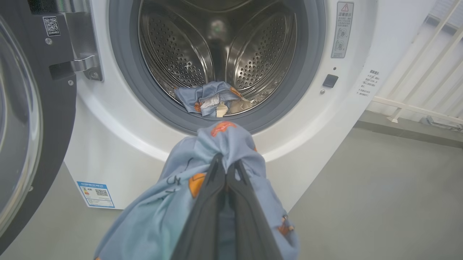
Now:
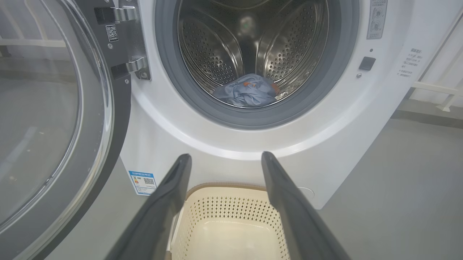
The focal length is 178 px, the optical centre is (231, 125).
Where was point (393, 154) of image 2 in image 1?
[349, 161]
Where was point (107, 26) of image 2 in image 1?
[44, 18]
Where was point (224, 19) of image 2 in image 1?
[194, 20]
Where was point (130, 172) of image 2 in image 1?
[79, 183]
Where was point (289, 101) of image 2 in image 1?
[258, 110]
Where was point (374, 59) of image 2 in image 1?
[336, 77]
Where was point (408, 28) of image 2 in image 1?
[369, 50]
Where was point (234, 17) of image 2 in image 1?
[205, 19]
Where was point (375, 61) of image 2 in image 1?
[337, 79]
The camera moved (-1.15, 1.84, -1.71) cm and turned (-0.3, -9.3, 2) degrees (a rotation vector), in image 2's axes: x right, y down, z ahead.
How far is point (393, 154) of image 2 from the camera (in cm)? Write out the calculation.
Same point in image 1: (349, 161)
Lens distortion: too large to triangulate
Depth ≈ 80.1 cm
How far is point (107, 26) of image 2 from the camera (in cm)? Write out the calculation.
Same point in image 1: (44, 18)
Lens distortion: too large to triangulate
Depth ≈ 21.9 cm
